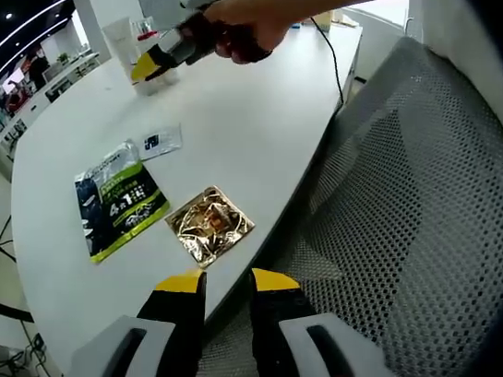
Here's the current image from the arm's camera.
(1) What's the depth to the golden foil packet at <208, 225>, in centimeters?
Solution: Roughly 17.8 centimetres from the viewpoint.
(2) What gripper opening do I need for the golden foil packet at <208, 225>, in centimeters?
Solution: About 6.0 centimetres.
